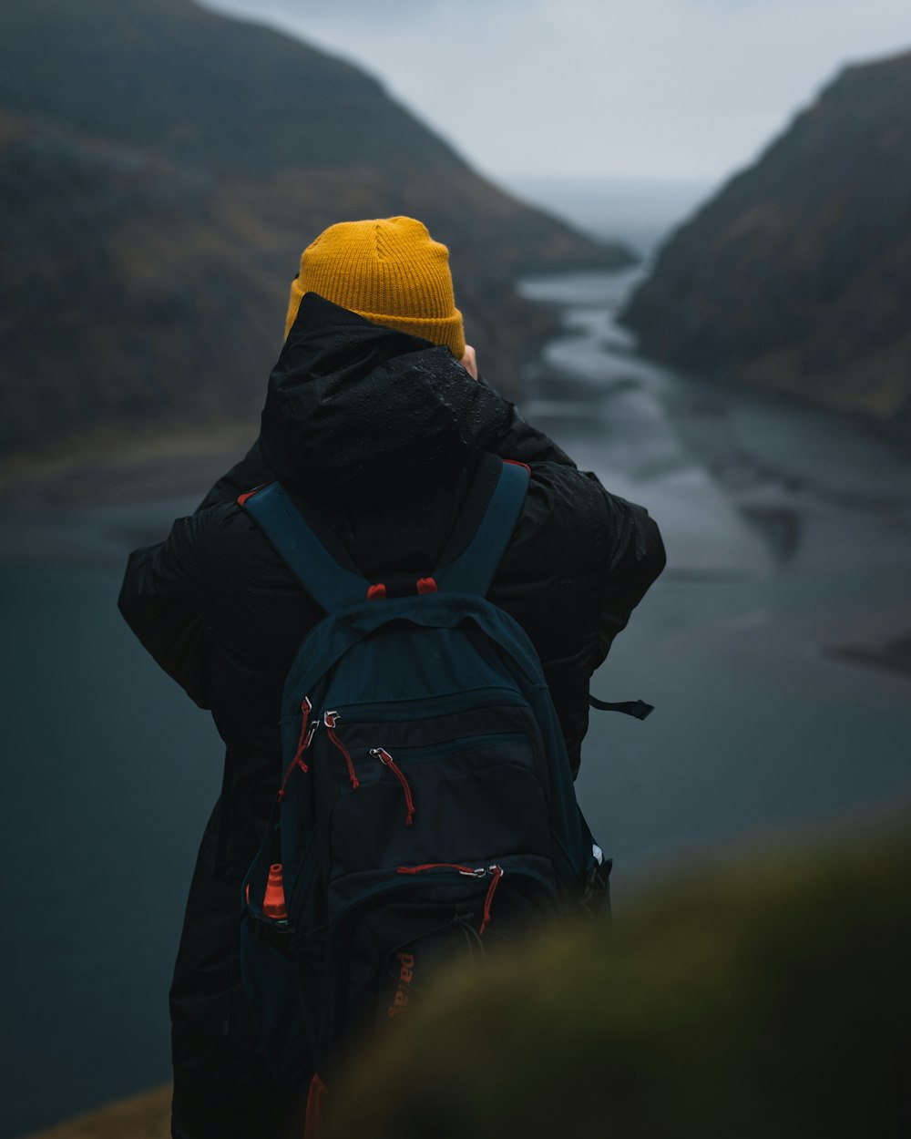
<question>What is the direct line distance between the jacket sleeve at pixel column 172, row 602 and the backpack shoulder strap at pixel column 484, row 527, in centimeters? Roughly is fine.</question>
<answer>Straight line: 33 centimeters.</answer>
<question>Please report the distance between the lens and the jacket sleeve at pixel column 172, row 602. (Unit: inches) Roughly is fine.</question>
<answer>It's about 64 inches away.</answer>
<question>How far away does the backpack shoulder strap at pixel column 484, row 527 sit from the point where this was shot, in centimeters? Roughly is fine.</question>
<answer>Maybe 159 centimeters.</answer>
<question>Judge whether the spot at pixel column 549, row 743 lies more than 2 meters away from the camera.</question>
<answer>no</answer>
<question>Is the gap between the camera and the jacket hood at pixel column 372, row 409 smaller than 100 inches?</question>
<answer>yes</answer>
